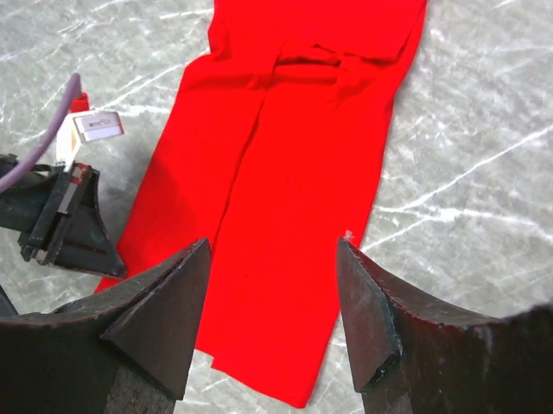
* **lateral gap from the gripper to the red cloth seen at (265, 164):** 0.016m left
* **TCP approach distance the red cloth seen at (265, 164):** 0.196m
